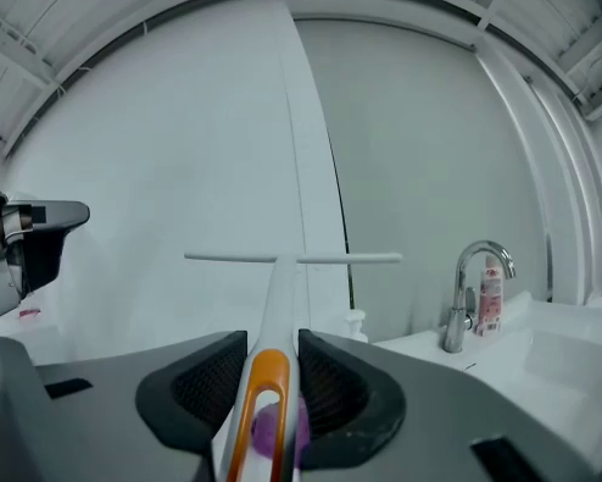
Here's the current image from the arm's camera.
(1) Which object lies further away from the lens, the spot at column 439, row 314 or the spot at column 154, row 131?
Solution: The spot at column 439, row 314
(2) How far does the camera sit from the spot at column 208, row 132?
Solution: Around 0.443 m
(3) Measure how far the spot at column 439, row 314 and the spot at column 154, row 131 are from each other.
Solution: Around 1.164 m
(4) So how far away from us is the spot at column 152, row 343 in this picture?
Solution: Around 0.373 m
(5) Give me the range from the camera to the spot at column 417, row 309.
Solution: Around 0.558 m
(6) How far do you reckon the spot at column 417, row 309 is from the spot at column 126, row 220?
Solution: Around 0.971 m
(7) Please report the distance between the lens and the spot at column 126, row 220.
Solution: Around 0.406 m
